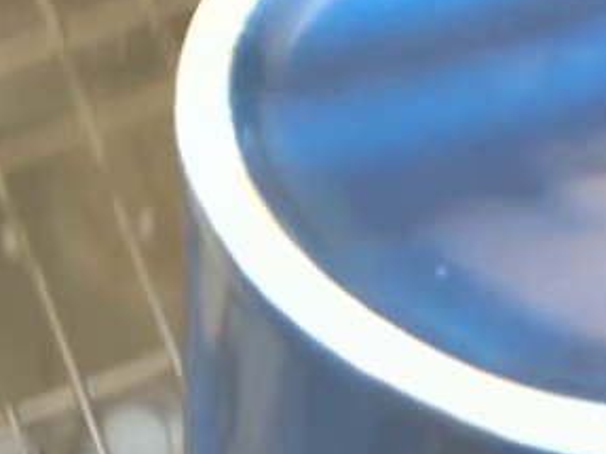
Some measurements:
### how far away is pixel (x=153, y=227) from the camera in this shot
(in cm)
41.8 centimeters

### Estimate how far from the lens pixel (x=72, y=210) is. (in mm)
415 millimeters

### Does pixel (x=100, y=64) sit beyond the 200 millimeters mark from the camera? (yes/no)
Yes

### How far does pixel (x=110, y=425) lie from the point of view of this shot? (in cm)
40.5 centimeters

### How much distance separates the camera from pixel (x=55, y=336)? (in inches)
16.2 inches

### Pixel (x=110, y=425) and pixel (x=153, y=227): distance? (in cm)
6.6 centimeters

